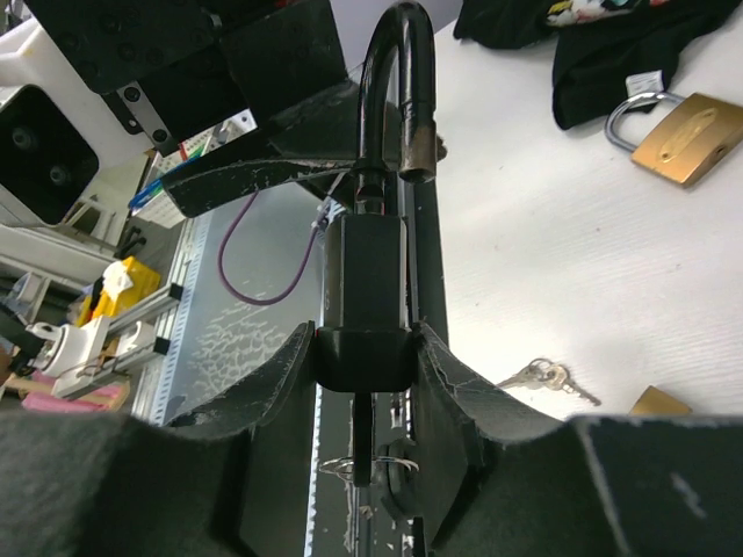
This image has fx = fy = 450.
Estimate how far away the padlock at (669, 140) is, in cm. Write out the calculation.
Actual size ≈ 6.6 cm
Endpoints: (654, 171), (692, 95)
Size in the image = √((692 − 654)² + (171 − 95)²) = 85 px
Depth = focal length × actual size / size in the image = 450 × 6.6 / 85 = 34.9 cm
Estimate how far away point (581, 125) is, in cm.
42.1
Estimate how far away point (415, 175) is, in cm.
10.2
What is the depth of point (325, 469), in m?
0.43
